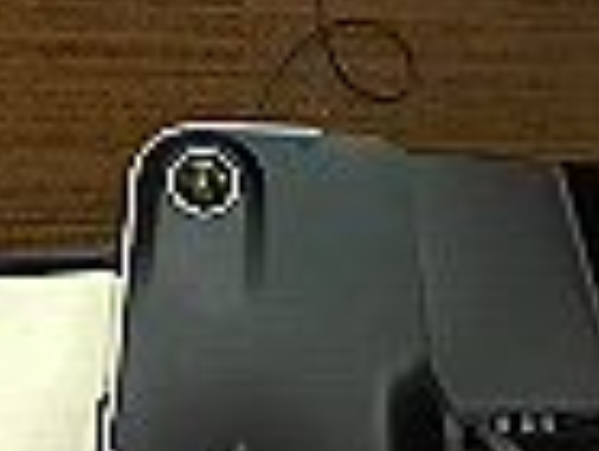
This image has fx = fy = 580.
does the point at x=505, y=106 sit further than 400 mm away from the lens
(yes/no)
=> yes
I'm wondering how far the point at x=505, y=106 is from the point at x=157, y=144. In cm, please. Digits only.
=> 56.8
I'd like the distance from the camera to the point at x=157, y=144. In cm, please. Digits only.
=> 46.2
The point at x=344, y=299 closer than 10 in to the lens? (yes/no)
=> no
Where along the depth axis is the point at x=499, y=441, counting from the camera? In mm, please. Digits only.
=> 356
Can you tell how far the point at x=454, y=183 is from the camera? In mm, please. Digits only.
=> 527
